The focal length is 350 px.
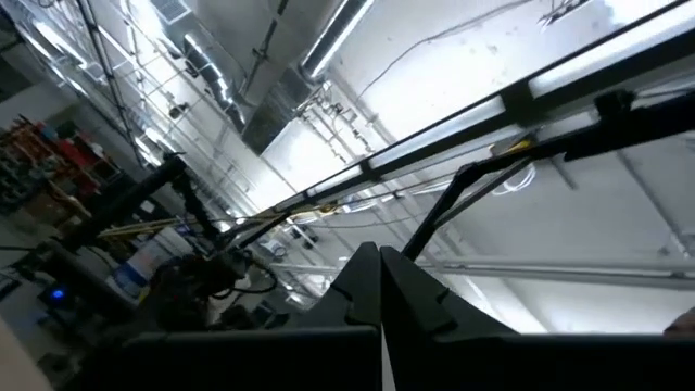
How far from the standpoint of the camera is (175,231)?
1038mm

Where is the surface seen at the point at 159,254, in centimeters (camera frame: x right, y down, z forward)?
(-55.4, 16.2, 101.2)

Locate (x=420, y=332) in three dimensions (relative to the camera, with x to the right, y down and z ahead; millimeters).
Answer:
(13, 25, 65)

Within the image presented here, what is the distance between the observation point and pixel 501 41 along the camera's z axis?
2051mm

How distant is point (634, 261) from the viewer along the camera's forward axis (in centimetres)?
286.5

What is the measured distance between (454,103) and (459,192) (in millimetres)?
1787

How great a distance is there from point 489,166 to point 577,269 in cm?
301.8

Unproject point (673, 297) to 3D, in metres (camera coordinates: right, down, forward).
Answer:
(2.746, 0.834, 2.956)

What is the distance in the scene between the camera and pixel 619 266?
3.008 meters

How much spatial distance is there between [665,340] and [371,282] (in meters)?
0.051

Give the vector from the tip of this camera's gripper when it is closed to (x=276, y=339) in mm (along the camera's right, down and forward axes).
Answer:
(-17, -5, -75)

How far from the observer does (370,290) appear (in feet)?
0.247

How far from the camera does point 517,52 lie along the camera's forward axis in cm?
203.7

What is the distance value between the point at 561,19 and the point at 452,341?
7.378 ft

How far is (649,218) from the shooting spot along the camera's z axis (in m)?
2.499

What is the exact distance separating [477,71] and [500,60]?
164 mm

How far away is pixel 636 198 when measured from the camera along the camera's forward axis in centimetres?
244.9

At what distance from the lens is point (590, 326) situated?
3.848m

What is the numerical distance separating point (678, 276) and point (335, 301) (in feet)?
11.879
